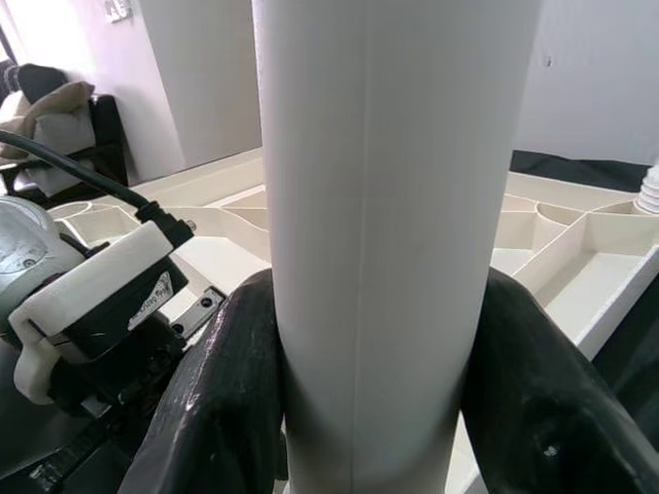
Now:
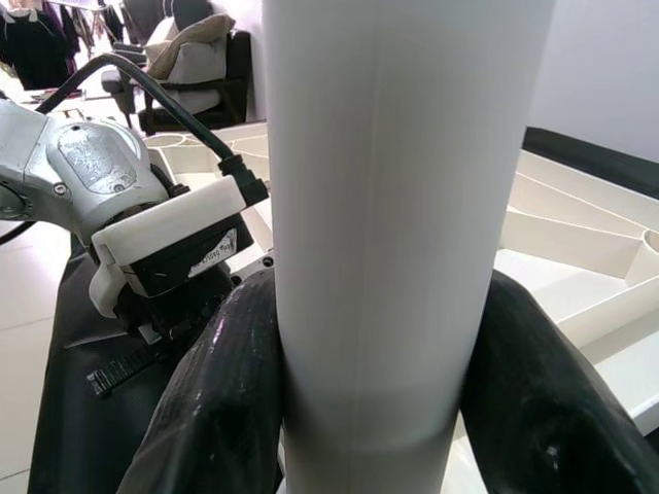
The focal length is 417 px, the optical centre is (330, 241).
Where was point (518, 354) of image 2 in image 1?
on the gripper
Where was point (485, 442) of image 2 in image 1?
on the gripper
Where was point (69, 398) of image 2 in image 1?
out of view
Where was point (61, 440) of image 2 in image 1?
out of view
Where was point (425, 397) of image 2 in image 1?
on the gripper
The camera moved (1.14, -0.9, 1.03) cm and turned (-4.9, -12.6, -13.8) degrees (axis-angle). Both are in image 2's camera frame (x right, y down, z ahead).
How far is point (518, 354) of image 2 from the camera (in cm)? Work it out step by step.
In image 1: it moves with the camera, so can't triangulate
Depth by eye ≈ 6.1 cm
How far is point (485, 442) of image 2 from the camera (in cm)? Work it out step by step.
In image 1: it moves with the camera, so can't triangulate
Depth by eye ≈ 6.6 cm
